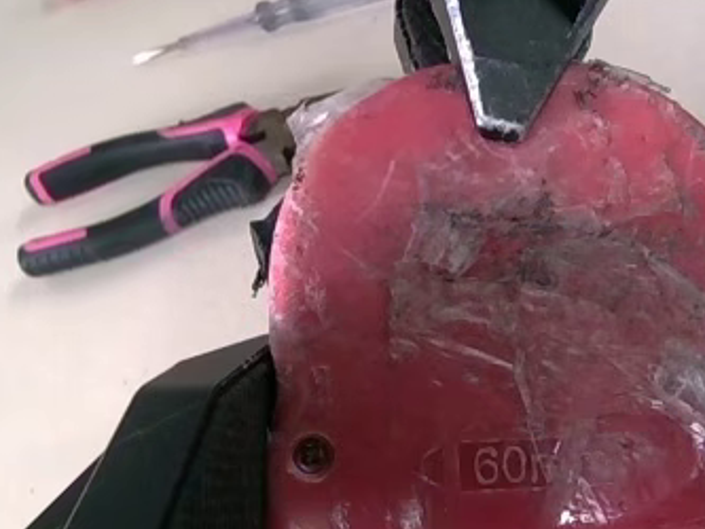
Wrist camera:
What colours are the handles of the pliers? The handles of the pliers are black and pink.
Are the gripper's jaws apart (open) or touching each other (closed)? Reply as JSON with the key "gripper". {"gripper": "open"}
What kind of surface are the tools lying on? They are lying on a plain, pale, off-white surface.
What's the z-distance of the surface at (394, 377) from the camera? About 9.0 cm
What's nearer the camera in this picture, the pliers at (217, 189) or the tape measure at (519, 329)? The tape measure
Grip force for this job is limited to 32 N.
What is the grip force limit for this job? 32 N
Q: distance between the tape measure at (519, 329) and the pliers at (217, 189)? About 23.3 cm
